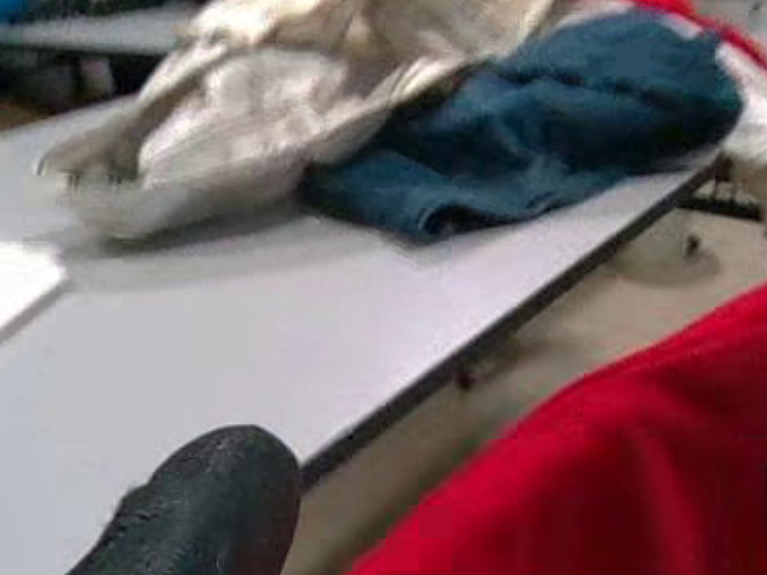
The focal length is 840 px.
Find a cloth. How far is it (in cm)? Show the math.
Position in the image: (613, 95)
Endpoints: (333, 214), (717, 52)
Apparent size = sqrt((717 - 333)^2 + (214 - 52)^2) = 417 px
Actual size ≈ 32.3 cm
Distance = focal length * actual size / apparent size = 840 * 32.3 / 417 = 65.1 cm
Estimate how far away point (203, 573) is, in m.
0.070
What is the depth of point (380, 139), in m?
0.634
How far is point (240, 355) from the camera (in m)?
0.455
